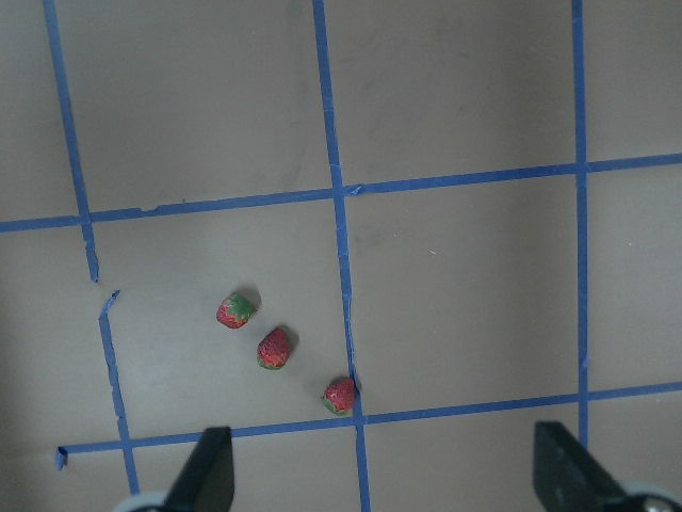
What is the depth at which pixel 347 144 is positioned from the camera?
0.468 metres

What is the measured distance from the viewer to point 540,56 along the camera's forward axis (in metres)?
0.458

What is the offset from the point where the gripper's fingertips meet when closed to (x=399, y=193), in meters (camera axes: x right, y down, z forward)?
(0.042, -0.120, 0.317)

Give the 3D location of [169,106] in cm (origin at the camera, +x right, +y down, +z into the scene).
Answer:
(-16.0, -14.0, 45.8)

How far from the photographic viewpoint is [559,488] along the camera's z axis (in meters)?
0.129

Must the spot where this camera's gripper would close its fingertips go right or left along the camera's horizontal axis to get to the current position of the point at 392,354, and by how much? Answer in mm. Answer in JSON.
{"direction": "right", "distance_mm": 39}

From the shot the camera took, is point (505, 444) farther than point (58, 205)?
Yes

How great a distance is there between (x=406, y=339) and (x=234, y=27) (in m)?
0.339

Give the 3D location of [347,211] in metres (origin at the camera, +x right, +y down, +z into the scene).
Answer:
(0.005, -0.045, 0.480)

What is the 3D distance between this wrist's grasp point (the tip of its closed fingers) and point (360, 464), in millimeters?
401

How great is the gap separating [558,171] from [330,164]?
0.722 ft

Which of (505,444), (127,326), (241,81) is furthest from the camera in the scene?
(505,444)

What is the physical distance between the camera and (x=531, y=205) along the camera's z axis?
0.483m

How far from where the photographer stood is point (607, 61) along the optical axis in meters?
0.461

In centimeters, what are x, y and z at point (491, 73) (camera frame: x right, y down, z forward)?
(13.9, -17.2, 46.0)

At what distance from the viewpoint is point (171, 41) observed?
17.67 inches

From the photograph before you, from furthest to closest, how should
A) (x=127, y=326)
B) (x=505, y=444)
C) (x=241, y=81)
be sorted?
(x=505, y=444) > (x=127, y=326) > (x=241, y=81)

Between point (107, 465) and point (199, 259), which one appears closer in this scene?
point (199, 259)

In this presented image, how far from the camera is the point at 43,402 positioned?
50.5cm

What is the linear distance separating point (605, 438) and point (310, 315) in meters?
0.343

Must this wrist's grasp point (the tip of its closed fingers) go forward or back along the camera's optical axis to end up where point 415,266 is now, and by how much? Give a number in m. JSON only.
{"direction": "forward", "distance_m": 0.330}

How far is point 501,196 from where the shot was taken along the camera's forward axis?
0.481m

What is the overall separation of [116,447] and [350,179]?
368mm

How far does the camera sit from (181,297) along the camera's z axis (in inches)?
19.30

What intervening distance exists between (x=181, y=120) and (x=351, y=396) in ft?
1.019

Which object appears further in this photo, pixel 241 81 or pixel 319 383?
pixel 319 383
